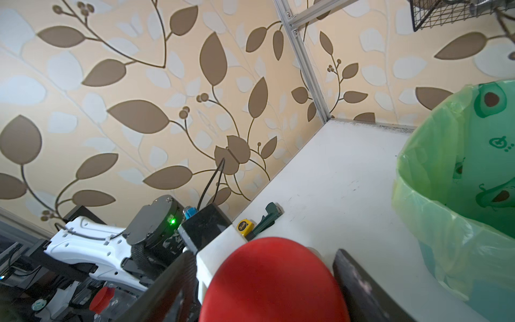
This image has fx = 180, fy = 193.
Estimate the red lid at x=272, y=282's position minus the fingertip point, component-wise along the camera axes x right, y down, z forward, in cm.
(0.4, -0.1, -1.8)
